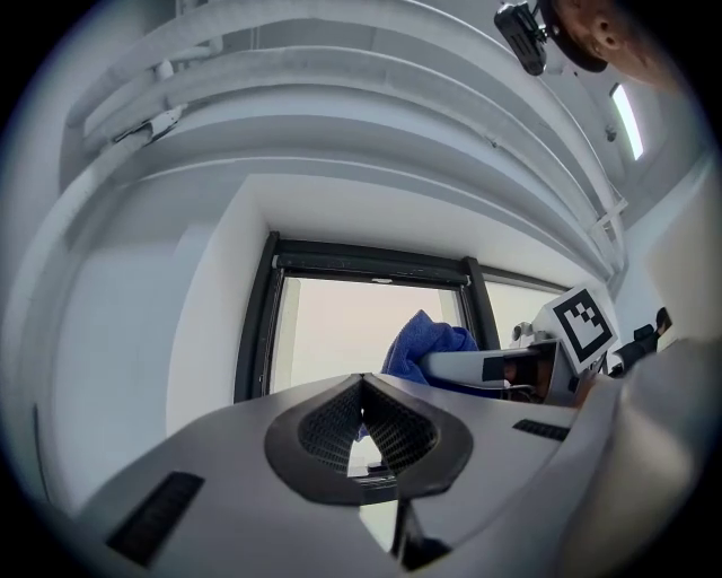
Work out how far the cloth at pixel <424, 346> is from the camera's viewpoint. Approximately 5.9 inches
How far away does the surface at <397, 134> sit from the point where this was shot? Approximately 18.0 inches
How far apart, point to point, are the cloth at pixel <424, 346> and the surface at <221, 260>? Approximately 17.5 inches
What is the distance between the camera and the surface at <441, 343>? Approximately 6.0 inches
Estimate the camera's range to the surface at <218, 331>. Approximately 12.8 inches
which of the surface at <468, 217> and the surface at <221, 260> does the camera see from farther away The surface at <468, 217>
Between the surface at <413, 167> and the surface at <214, 203>, what's closest to the camera? The surface at <214, 203>
